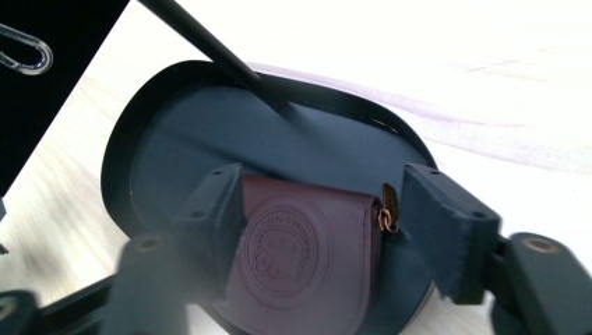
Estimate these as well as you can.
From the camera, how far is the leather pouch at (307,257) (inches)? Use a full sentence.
The leather pouch at (307,257) appears at a camera distance of 6.2 inches.
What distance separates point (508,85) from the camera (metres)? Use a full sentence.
Point (508,85) sits 0.169 metres from the camera.
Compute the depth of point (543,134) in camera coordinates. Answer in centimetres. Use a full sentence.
Along the camera's viewing axis, point (543,134) is 15.4 centimetres out.
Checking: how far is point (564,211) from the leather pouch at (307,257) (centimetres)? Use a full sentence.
distance from point (564,211) to the leather pouch at (307,257) is roughly 12.3 centimetres
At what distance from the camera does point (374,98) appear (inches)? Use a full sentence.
The estimated depth of point (374,98) from the camera is 8.0 inches.
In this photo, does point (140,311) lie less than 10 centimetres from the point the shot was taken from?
yes
